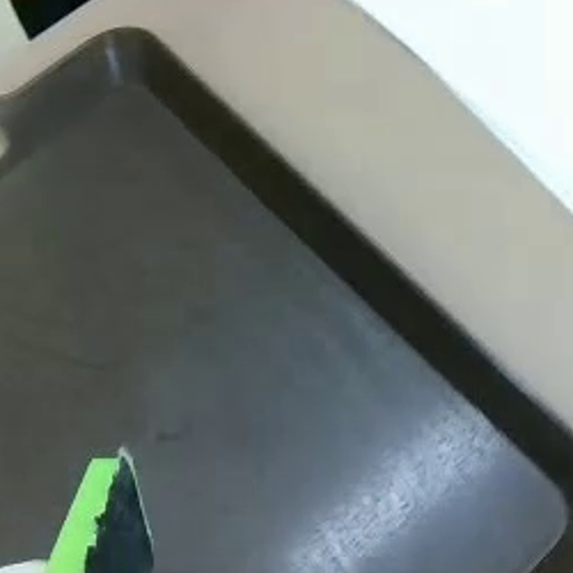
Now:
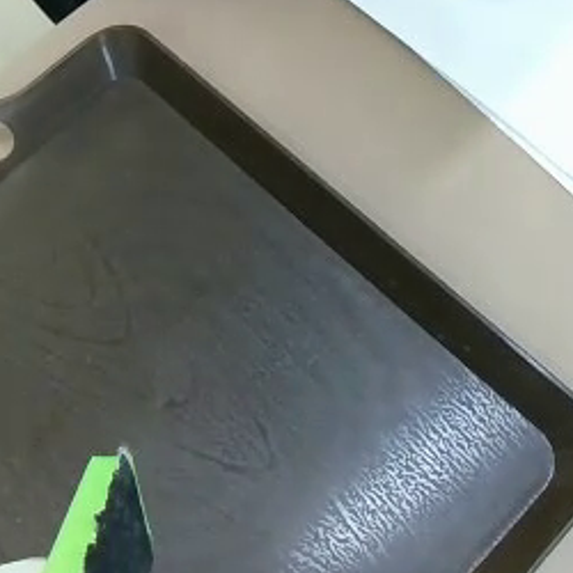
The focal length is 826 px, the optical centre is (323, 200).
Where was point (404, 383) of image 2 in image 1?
[413, 426]
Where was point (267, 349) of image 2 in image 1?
[268, 383]
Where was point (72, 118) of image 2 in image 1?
[72, 121]
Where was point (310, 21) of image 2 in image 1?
[330, 36]
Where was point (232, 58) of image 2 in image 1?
[245, 69]
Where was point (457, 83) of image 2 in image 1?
[481, 112]
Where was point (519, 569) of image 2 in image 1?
out of view
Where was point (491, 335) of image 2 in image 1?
[508, 382]
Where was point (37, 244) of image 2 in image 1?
[28, 254]
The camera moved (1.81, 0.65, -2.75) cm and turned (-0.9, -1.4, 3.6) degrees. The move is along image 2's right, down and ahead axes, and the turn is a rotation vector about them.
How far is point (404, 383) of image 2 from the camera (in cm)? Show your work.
In image 1: (413, 426)
Lens distortion: too large to triangulate
Depth by eye ≈ 42.2 cm
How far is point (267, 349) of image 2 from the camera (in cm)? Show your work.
In image 1: (268, 383)
Lens distortion: small
Corrected for the turn = (268, 383) rotated by (0.9, 1.4, -3.6) degrees = (300, 372)
Disparity in x = 300 - 267 = 33 px
Pixels from centre = 300 - 323 = -23 px
Depth = (focal length * move right - pixels from centre * move ahead) / disparity = (826 * 1.81 - (-23) * (-2.75)) / 33 = (1495.06 - 63.25) / 33 = 1431.81 / 33 = 43.4 cm
